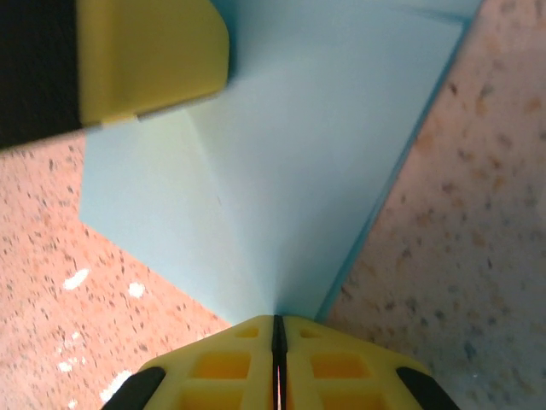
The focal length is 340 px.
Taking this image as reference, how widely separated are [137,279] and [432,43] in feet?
0.365

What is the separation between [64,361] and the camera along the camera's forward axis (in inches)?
6.17

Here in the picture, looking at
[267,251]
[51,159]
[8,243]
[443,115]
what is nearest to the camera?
[443,115]

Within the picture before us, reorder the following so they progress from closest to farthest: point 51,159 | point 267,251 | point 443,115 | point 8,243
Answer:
point 443,115
point 267,251
point 51,159
point 8,243

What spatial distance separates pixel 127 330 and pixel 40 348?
0.073 metres

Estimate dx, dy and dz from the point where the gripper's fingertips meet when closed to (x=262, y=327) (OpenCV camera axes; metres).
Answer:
(-0.004, -0.006, -0.013)

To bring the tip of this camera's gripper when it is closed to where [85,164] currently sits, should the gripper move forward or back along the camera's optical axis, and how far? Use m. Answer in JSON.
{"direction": "forward", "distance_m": 0.023}

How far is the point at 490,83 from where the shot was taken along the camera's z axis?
6.0 centimetres

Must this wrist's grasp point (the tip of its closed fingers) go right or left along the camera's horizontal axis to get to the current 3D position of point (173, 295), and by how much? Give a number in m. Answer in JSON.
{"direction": "left", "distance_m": 0.035}

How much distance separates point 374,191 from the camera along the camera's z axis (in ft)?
0.242

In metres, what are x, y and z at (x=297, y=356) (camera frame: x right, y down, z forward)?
(0.005, 0.029, 0.066)

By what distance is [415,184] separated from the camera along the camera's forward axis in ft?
0.230

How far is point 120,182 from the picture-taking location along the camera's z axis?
0.110m

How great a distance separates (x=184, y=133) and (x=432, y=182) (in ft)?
0.212

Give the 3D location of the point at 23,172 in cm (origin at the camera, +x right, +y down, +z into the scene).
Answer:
(-10.2, -1.5, 13.4)

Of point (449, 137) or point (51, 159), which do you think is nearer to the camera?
point (449, 137)

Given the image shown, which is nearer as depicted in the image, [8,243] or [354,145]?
[354,145]

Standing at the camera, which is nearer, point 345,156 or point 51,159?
point 345,156

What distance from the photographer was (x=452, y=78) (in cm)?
6.2

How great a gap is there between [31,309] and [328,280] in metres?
0.154

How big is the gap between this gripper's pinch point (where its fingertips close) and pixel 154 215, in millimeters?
53

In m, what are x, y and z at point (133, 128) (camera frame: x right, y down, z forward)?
(-0.043, -0.024, 0.102)

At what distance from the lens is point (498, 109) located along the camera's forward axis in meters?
0.061

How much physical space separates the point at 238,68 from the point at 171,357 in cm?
6.6

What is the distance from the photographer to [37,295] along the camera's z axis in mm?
153

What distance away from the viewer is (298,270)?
0.087 m
